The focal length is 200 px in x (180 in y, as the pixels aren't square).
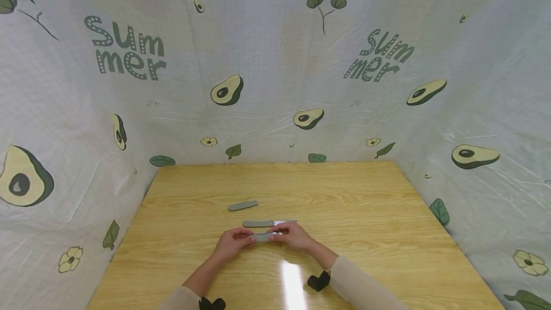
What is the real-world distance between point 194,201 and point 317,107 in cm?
53.8

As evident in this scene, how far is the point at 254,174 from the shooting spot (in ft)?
2.593

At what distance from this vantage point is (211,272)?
17.29 inches

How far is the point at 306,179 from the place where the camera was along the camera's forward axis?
77.3 cm

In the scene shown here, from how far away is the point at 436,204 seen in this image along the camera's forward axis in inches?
26.32

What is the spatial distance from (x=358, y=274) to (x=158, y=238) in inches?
21.64

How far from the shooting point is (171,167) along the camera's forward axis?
2.634ft

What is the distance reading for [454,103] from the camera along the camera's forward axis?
57.6 cm

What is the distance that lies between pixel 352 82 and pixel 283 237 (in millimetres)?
507

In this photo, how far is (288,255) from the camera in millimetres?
559

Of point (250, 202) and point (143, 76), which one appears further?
point (250, 202)

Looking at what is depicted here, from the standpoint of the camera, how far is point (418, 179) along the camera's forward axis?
73.2 centimetres

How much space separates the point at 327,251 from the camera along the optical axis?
0.472 m

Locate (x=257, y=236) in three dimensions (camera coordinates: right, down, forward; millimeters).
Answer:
(-49, 248, 540)

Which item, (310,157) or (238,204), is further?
(310,157)

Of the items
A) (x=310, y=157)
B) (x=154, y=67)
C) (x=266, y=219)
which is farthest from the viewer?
(x=310, y=157)

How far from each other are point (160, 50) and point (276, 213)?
23.33 inches

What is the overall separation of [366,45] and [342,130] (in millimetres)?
316

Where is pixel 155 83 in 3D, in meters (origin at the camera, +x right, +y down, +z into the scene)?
(-0.314, -0.210, 0.517)

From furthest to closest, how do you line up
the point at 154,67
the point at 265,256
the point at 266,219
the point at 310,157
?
the point at 310,157 > the point at 266,219 > the point at 265,256 > the point at 154,67

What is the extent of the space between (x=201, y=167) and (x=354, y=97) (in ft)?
2.078

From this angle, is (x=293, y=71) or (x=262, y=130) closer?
(x=293, y=71)

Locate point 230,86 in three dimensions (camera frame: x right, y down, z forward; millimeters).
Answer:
(-122, -211, 542)
